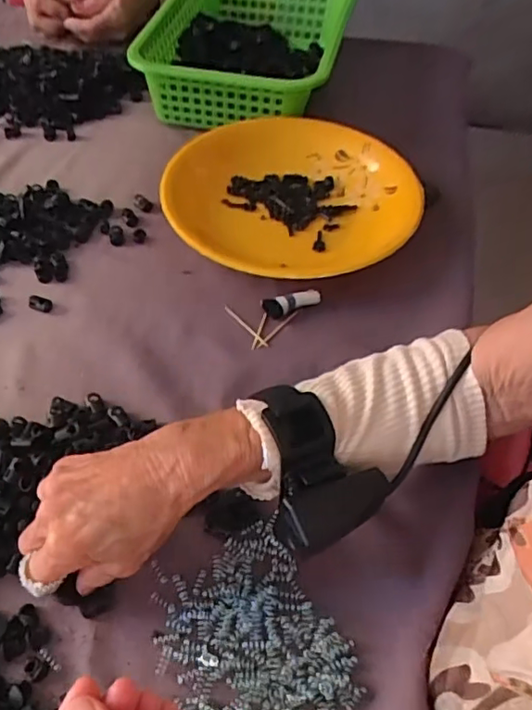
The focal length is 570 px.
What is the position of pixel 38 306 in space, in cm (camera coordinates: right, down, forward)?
(-21.2, -4.1, 50.3)

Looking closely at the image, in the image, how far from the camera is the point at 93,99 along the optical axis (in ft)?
2.39

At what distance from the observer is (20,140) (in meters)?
0.67

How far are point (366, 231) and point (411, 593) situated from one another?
35.2 centimetres

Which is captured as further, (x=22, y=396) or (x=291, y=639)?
(x=22, y=396)

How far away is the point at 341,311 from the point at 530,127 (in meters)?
1.49

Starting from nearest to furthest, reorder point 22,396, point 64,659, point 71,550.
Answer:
point 71,550, point 64,659, point 22,396

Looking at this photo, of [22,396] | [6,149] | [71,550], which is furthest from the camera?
[6,149]

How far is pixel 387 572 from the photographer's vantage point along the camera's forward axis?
1.222ft

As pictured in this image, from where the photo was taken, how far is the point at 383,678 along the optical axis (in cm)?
32.9

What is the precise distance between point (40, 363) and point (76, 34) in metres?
0.55

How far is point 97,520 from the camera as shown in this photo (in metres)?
0.29

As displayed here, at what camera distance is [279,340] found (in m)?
0.51

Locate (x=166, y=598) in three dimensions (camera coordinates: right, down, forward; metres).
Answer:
(-0.066, 0.161, 0.344)

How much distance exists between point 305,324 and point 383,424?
0.613 feet

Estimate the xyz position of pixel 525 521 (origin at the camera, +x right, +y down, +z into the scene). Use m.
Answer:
(0.124, 0.085, 0.290)

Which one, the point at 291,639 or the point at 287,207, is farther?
the point at 287,207

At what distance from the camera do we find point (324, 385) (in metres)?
0.36

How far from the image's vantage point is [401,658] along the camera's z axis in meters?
0.34

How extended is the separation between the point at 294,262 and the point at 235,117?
0.791 feet

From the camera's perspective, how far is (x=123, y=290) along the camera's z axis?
1.737ft

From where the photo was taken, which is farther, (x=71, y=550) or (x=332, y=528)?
(x=332, y=528)

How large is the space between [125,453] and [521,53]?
1.59 metres
